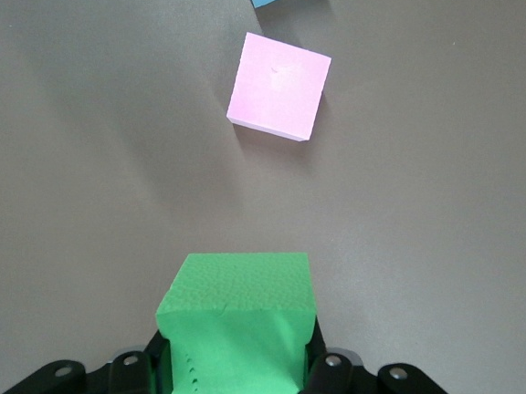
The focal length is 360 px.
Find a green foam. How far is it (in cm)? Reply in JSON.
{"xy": [236, 315], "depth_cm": 12.1}
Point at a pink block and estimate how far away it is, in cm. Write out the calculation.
Pixel: (280, 79)
Edges: (266, 131), (289, 45)
Size in pixels = √((289 − 266)² + (131 − 45)²) = 89 px
True size ≈ 6.2 cm
Depth = focal length × true size ÷ size in pixels = 360 × 6.2 ÷ 89 = 25.1 cm
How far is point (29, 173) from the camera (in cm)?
31.7
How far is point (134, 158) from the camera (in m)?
0.316
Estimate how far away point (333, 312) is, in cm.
34.4
